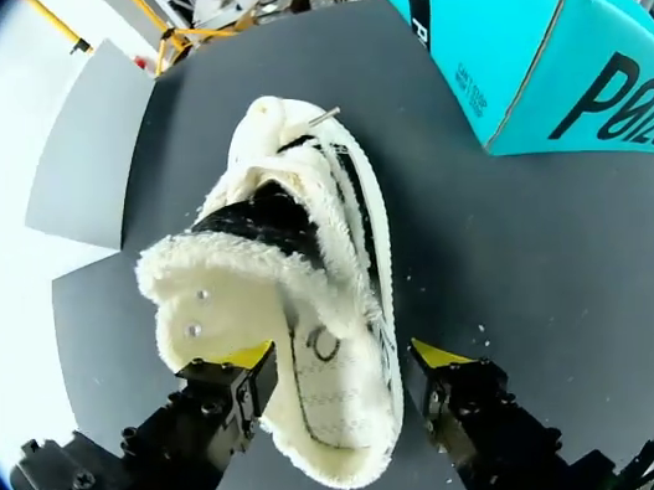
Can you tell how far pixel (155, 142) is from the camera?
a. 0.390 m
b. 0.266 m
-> b
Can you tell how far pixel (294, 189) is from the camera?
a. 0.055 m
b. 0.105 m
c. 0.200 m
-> b
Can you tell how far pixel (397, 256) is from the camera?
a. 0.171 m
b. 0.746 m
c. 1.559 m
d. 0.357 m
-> a
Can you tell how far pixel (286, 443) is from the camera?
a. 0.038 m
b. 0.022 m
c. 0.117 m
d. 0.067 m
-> c
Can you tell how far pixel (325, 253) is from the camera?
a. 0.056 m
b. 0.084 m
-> b
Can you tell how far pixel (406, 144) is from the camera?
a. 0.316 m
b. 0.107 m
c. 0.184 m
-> c
